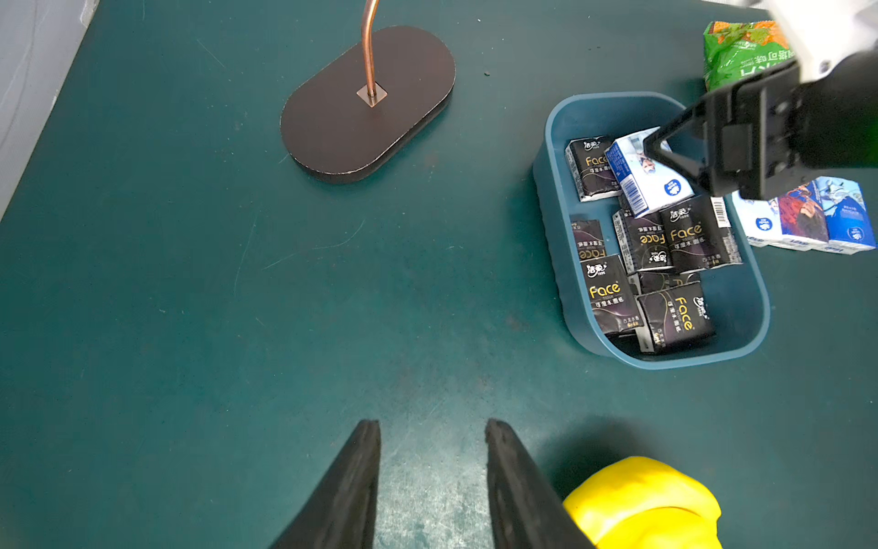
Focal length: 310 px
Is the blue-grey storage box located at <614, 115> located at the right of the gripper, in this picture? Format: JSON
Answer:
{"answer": true}
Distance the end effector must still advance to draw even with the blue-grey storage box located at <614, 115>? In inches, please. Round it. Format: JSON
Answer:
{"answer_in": 11}
